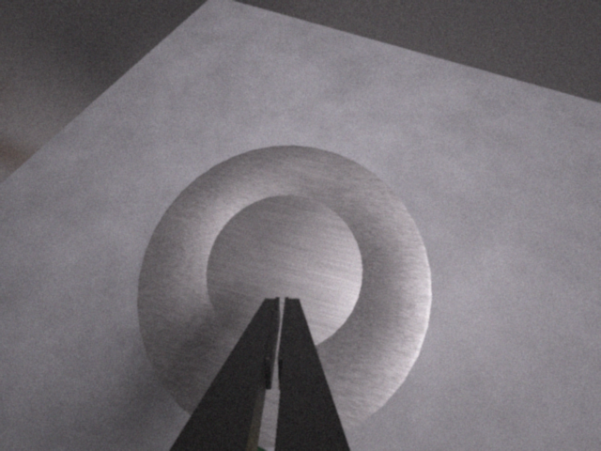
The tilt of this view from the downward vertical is 20 degrees.
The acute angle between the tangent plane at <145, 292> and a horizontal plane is 12 degrees.
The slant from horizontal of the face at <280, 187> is 17 degrees.
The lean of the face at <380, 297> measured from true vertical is 74 degrees.
